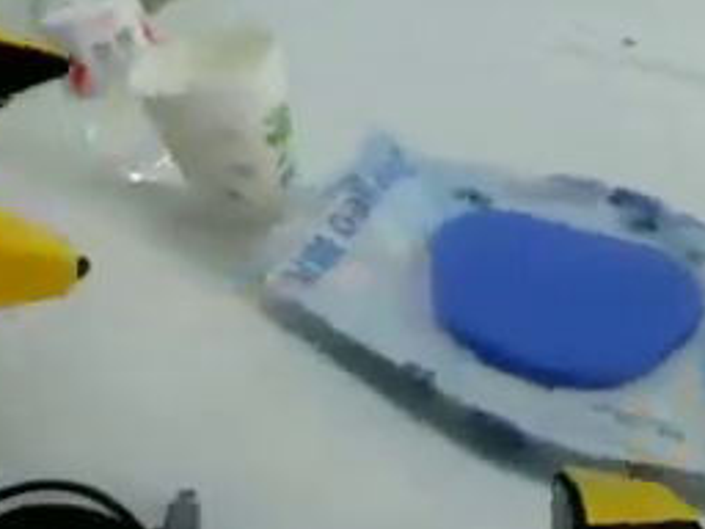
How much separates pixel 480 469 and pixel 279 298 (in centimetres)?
11.1

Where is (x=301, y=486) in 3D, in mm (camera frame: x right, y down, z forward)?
(-14, 71, 177)

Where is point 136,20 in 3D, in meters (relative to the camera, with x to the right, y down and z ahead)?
(-0.114, -0.132, 0.279)

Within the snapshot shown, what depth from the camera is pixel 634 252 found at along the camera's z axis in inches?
8.22

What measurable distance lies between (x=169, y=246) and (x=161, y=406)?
0.316 ft

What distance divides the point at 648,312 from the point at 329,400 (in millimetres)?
117

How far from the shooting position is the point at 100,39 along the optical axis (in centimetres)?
26.6

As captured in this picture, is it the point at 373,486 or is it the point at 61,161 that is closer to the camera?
the point at 373,486

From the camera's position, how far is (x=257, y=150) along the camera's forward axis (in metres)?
0.253

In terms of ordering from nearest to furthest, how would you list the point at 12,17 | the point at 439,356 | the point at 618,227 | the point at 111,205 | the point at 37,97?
the point at 439,356 < the point at 618,227 < the point at 111,205 < the point at 37,97 < the point at 12,17

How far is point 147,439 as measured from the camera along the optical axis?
19.8cm

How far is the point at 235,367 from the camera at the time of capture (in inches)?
8.53

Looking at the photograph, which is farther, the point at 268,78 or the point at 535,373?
the point at 268,78

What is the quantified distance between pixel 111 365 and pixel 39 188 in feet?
0.623

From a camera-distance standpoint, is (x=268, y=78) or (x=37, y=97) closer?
(x=268, y=78)

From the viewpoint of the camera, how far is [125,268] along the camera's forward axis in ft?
0.892

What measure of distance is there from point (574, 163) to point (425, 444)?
6.37 inches

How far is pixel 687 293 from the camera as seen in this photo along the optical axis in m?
0.189

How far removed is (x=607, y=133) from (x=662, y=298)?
12.4 centimetres

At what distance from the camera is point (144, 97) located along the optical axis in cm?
23.0

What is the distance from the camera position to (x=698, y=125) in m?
0.274

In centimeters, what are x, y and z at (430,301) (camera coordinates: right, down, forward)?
(3.0, 1.4, 21.8)

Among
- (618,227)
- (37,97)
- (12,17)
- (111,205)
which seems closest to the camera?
(618,227)
